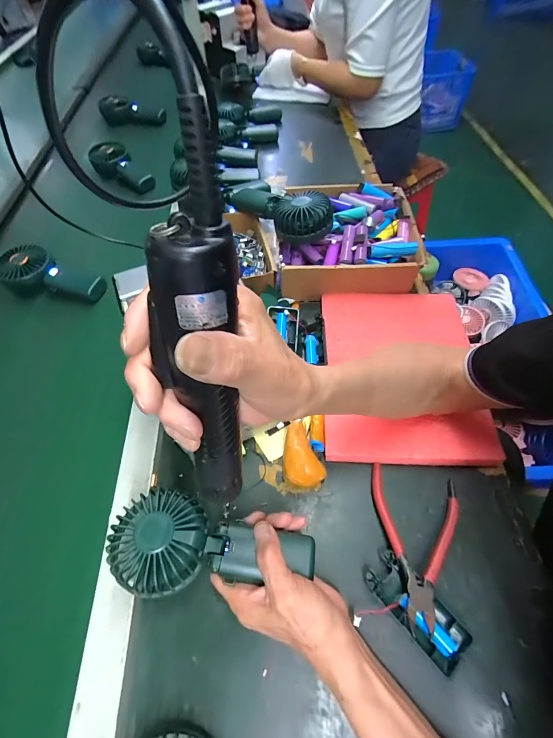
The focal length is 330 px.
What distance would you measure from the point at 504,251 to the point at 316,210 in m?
0.593

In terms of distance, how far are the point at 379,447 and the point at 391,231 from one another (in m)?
0.337

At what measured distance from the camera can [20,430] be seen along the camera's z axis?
49.6 cm

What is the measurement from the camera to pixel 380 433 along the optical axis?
37.4 cm

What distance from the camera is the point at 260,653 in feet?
0.959

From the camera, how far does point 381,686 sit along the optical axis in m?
0.251

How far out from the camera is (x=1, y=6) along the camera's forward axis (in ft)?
3.952

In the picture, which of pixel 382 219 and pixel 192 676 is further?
pixel 382 219

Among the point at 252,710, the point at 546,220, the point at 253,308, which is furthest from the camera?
the point at 546,220

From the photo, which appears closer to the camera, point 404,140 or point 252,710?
point 252,710

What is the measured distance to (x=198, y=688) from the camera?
0.281 m

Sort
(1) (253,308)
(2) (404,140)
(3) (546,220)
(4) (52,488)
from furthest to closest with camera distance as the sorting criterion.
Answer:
(3) (546,220)
(2) (404,140)
(4) (52,488)
(1) (253,308)

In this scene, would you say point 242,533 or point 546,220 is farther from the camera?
point 546,220

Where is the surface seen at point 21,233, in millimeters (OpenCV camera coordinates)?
(-457, -243, 587)

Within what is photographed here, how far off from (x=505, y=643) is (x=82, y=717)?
0.368 meters

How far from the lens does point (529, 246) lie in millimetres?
1535

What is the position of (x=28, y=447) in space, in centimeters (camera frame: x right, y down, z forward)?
(-37.6, 12.0, 49.6)

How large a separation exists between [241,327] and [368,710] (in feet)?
0.953

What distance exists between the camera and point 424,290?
0.525 meters

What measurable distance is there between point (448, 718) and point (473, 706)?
0.077 ft

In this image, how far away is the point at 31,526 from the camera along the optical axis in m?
0.474

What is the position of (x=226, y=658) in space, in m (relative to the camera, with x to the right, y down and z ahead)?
(-0.044, 0.257, 0.291)

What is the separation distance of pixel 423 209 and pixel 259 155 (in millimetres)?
701
